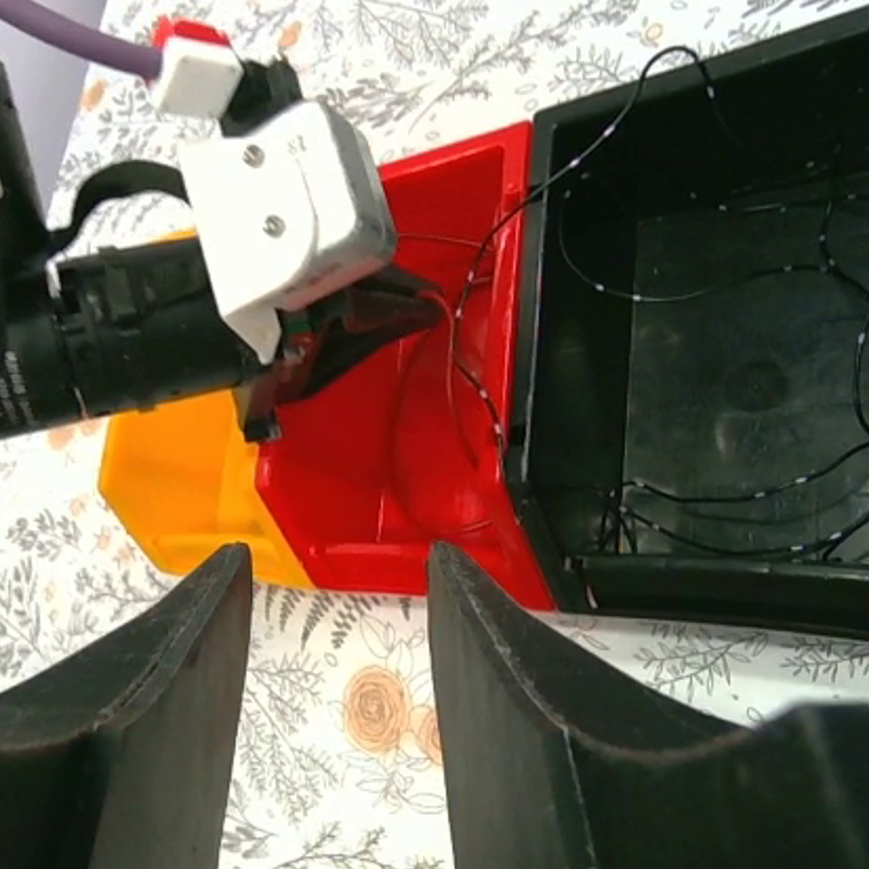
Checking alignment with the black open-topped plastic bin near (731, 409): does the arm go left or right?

Right

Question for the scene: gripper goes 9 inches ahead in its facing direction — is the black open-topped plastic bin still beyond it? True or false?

False

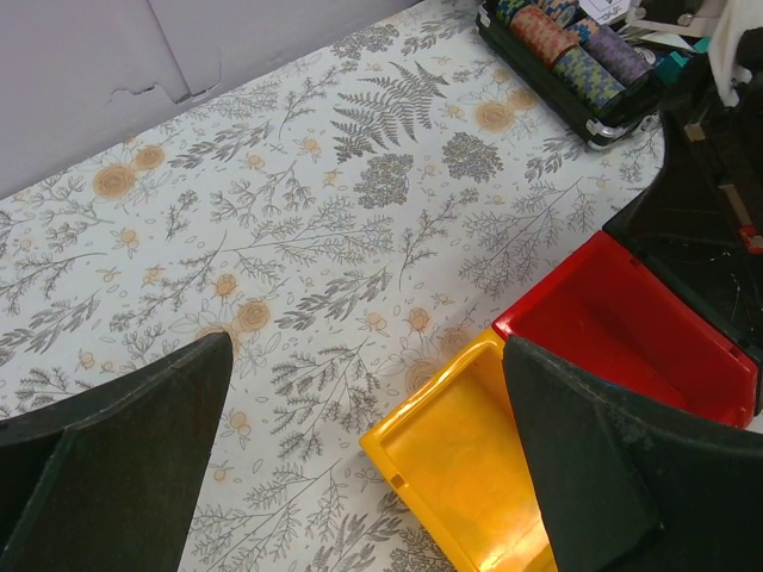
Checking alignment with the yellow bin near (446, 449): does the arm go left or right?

Right

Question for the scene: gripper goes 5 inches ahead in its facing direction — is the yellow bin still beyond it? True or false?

False

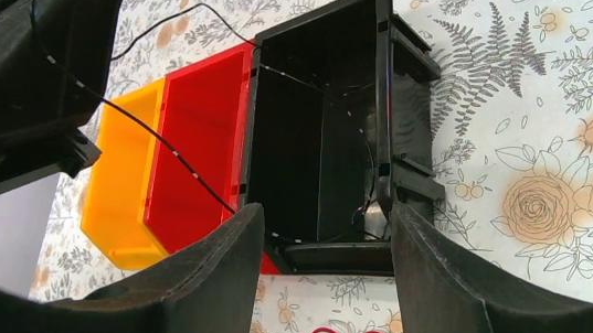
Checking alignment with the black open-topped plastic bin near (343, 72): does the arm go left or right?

Right

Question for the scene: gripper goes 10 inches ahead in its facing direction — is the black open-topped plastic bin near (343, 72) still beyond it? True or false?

False

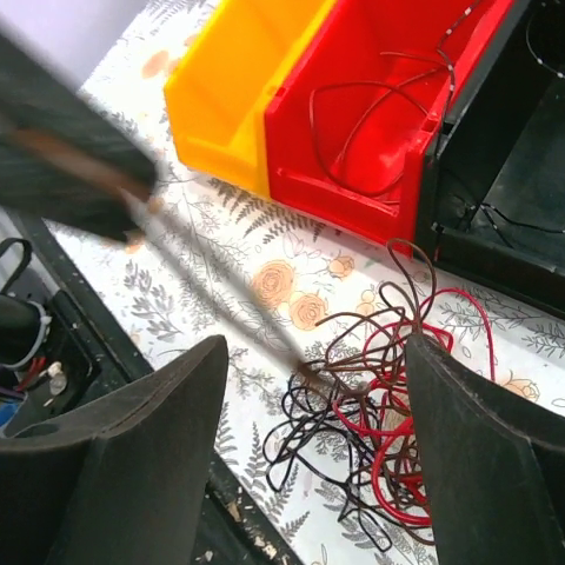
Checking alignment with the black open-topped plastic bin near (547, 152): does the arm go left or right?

Right

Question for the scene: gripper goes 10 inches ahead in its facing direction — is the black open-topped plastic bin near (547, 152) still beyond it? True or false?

False

